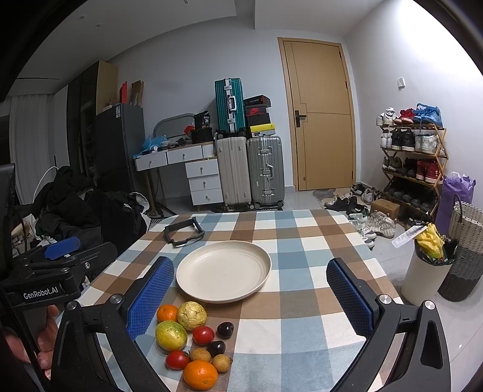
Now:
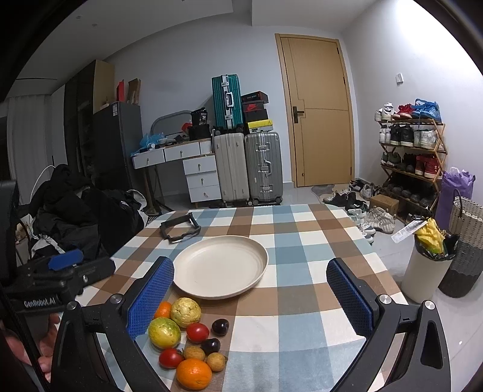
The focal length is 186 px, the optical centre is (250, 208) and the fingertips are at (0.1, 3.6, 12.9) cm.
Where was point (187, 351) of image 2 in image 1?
[194, 353]
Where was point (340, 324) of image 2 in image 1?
[340, 326]
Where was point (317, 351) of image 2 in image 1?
[318, 353]
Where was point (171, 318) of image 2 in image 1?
[178, 322]
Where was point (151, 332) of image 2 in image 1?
[158, 335]
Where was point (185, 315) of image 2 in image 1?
[191, 318]
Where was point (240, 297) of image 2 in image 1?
[244, 301]
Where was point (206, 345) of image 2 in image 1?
[211, 347]
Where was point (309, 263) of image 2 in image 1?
[310, 268]
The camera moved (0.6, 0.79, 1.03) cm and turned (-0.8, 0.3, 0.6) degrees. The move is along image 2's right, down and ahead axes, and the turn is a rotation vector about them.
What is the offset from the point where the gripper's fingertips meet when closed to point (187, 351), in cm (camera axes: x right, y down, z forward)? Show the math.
Same point in image 1: (194, 353)
Lens distortion: too large to triangulate
Depth: about 17.1 cm
Right of the camera: about -7.8 cm
Down from the camera: about 17.8 cm
From the fingertips = (right, down, depth) - fingertips = (-7.8, 17.8, 17.1) - (0.1, 3.6, 12.9) = (-7.9, 14.2, 4.2) cm
Between the fingers? no
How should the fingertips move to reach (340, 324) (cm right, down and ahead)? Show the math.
Same point in image 1: (340, 326)
Lens distortion: too large to triangulate
Depth: about 20.9 cm
Right of the camera: about 13.2 cm
Down from the camera: about 16.8 cm
From the fingertips = (right, down, depth) - fingertips = (13.2, 16.8, 20.9) - (0.1, 3.6, 12.9) = (13.1, 13.2, 8.0) cm
Between the fingers? no
